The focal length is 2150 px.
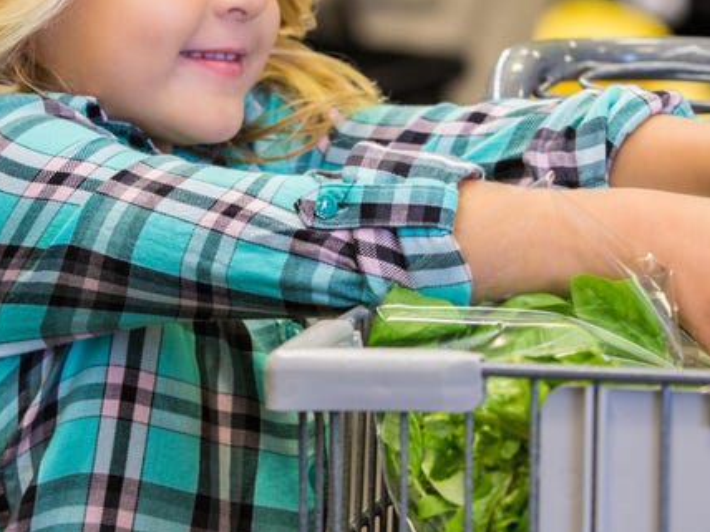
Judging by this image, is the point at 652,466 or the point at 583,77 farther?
the point at 583,77

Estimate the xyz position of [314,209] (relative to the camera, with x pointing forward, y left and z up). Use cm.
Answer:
(139, 3, 4)

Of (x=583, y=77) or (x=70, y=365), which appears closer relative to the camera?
(x=70, y=365)

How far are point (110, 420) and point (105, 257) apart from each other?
17 cm

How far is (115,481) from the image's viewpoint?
1.56 meters

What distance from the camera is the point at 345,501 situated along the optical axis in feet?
4.39

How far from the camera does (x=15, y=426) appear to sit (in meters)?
1.59

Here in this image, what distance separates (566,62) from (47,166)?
2.15 ft

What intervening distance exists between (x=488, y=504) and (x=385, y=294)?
18 centimetres

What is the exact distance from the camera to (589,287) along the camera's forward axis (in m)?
1.34

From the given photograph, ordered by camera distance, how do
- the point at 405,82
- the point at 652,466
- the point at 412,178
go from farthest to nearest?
the point at 405,82, the point at 412,178, the point at 652,466

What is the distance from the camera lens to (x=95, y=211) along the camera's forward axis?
145 cm

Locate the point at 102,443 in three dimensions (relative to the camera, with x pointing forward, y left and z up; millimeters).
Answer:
(1561, 184, -130)

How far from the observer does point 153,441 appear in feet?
5.16

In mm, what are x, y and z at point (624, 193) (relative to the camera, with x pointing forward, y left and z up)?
(1386, -170, 47)

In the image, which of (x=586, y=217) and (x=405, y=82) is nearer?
(x=586, y=217)

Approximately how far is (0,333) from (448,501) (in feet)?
1.36

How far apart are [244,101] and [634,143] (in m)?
0.35

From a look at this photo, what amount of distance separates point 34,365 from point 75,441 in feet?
0.24

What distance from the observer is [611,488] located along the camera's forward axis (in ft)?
3.92

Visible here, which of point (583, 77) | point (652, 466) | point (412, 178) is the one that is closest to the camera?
point (652, 466)

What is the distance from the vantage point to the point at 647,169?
1695 mm

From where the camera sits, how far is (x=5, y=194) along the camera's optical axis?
1.49 meters
